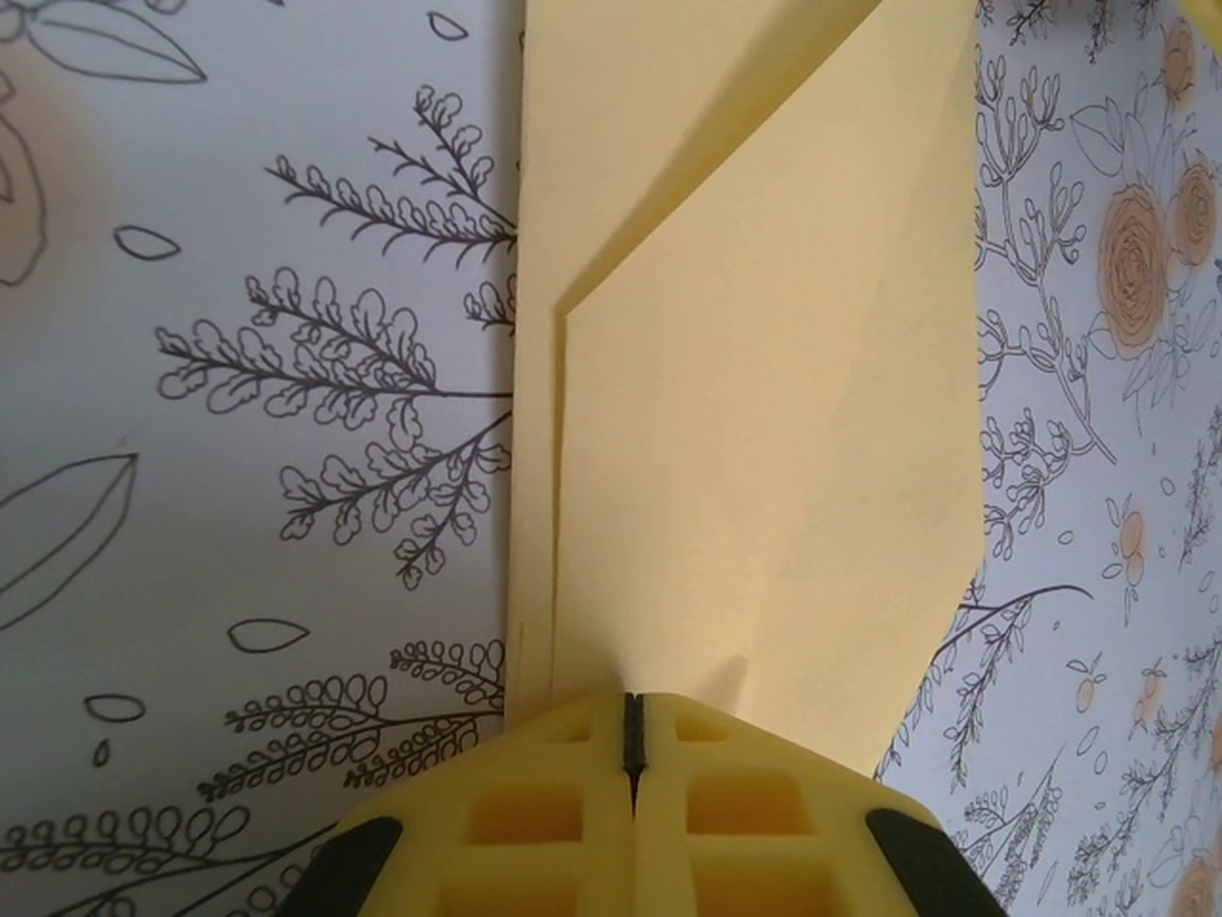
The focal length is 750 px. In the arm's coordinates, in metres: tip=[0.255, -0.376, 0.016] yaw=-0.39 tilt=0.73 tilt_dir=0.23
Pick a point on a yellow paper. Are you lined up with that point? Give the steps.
Yellow paper: at (760, 402)
Where the gripper would land if lowered vertically: (617, 724)
Error right in the picture ≈ 0.024 m
Error up in the picture ≈ 0.041 m
Picture right, in the arm's axes = (cos(yaw), sin(yaw)) = (cos(-0.39), sin(-0.39)) = (0.925, -0.380)
Picture up, in the arm's axes = (-sin(yaw), cos(yaw)) = (0.380, 0.925)
Move = error right × picture right + error up × picture up = 0.024 × (0.925, -0.380) + 0.041 × (0.380, 0.925) = (0.038, 0.029) m
New position = tip + move = (0.255, -0.376) + (0.038, 0.029) = (0.293, -0.347) m
Distance to move = √(0.038² + 0.029²) = 0.048 m
Lined up (within 0.02 m)? 0.048 ≥ 0.02, so no
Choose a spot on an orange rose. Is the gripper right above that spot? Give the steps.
Orange rose: at (1135, 237)
Where the gripper would land if lowered vertically: (617, 724)
Error right in the picture ≈ 0.150 m
Error up in the picture ≈ 0.081 m
Picture right, in the arm's axes = (cos(yaw), sin(yaw)) = (cos(-0.39), sin(-0.39)) = (0.925, -0.380)
Picture up, in the arm's axes = (-sin(yaw), cos(yaw)) = (0.380, 0.925)
Move = error right × picture right + error up × picture up = 0.150 × (0.925, -0.380) + 0.081 × (0.380, 0.925) = (0.170, 0.018) m
New position = tip + move = (0.255, -0.376) + (0.170, 0.018) = (0.425, -0.358) m
Distance to move = √(0.170² + 0.018²) = 0.171 m
Lined up (within 0.02 m)? 0.171 ≥ 0.02, so no
